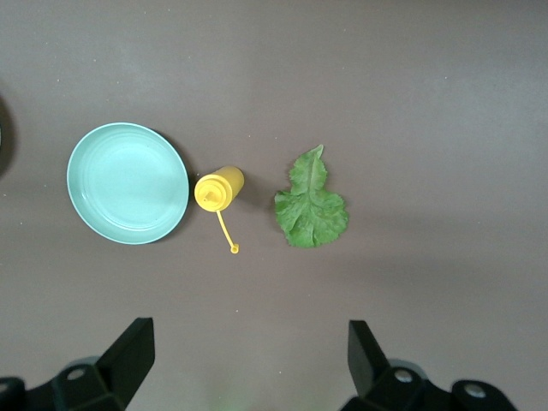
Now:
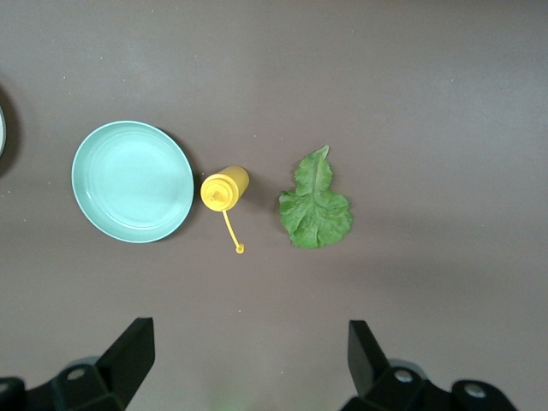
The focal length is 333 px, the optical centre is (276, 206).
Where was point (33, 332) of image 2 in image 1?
[31, 335]
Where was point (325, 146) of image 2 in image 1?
[320, 145]
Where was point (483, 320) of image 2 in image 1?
[481, 318]
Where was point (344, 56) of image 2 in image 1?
[337, 55]
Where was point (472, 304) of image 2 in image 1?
[469, 301]
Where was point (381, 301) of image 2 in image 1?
[378, 300]
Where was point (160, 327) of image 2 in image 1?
[159, 327]
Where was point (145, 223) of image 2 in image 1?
[140, 224]
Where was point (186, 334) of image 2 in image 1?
[183, 335]
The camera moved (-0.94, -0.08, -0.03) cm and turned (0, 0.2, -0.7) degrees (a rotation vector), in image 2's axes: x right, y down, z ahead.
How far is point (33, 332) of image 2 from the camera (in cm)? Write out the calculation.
Match in image 1: (31, 335)
Lens distortion: small
With the camera's turn undone = (31, 335) rotated by (0, -0.2, 0.7) degrees = (28, 332)
Disparity in x = 28 − 33 = -5 px, too small to triangulate
Depth by eye ≈ 62.4 cm
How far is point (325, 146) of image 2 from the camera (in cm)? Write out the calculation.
Match in image 1: (320, 145)
Lens distortion: small
With the camera's turn undone = (320, 145) rotated by (0, -0.2, 0.7) degrees = (320, 146)
Disparity in x = 320 − 325 = -5 px, too small to triangulate
Depth by eye ≈ 53.1 cm
